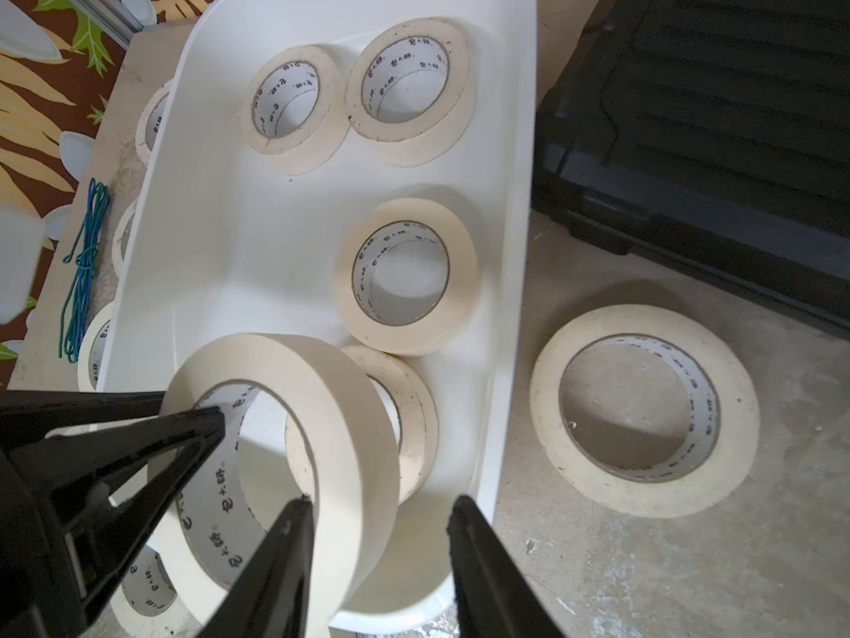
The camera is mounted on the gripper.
Q: How far should the hand move laterally to line up with the roll near (687, 483) in mm? Answer in a sentence.
A: In the left-right direction, the roll near (687, 483) is displaced from the claw by 170 millimetres to the right.
Q: Going 100 millimetres along the direction the fingers point: short of the roll near (687, 483) still? Answer yes or no.
A: No
